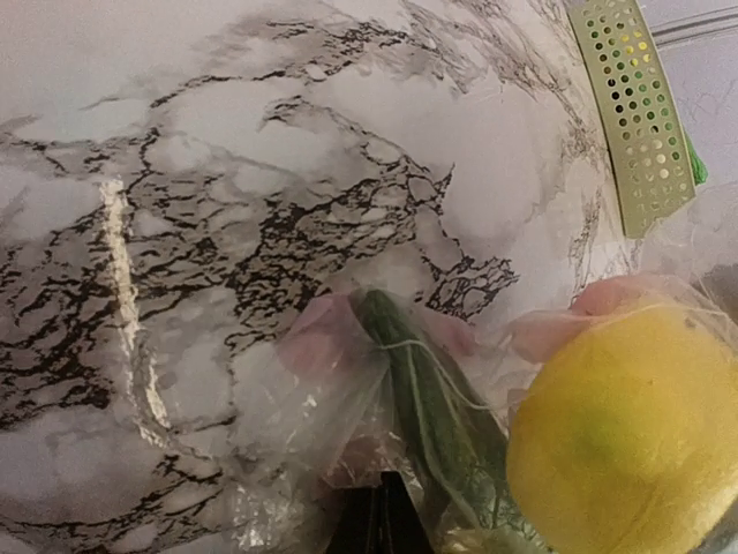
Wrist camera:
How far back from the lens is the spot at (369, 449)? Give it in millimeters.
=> Approximately 97 mm
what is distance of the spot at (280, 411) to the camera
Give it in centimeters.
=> Approximately 8.1 cm
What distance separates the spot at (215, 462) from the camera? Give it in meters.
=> Approximately 0.069 m
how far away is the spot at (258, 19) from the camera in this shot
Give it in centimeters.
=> Approximately 8.2 cm
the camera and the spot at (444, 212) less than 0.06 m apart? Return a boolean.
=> False
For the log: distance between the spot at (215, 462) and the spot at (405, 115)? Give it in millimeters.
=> Approximately 110 mm
